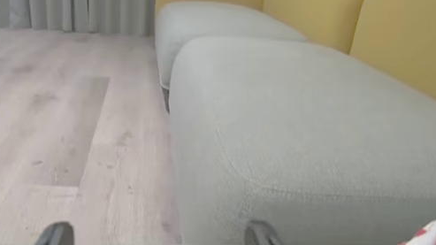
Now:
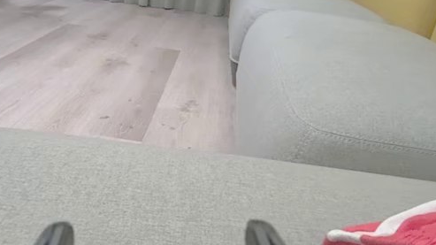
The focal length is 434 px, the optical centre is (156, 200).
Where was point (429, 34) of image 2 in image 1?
[347, 50]
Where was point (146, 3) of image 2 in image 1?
[70, 28]
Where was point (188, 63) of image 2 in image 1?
[119, 90]
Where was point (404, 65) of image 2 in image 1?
[333, 96]
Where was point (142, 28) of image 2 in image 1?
[69, 56]
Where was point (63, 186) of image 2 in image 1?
out of view
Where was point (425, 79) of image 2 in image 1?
[355, 111]
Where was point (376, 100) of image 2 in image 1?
[312, 145]
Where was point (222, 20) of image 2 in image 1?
[149, 41]
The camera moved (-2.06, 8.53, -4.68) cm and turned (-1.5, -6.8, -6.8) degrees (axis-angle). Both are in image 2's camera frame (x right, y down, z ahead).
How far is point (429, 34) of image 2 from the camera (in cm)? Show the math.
In image 1: (347, 50)
Lens distortion: too large to triangulate
Depth by eye ≈ 143.0 cm
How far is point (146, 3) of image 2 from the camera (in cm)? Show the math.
In image 1: (70, 28)
Lens distortion: small
Without the rotation = (70, 28) rotated by (1.5, 6.8, 6.8) degrees = (143, 11)
Disparity in y = 11 − 3 = 8 px, too small to triangulate
Depth by eye ≈ 341.3 cm
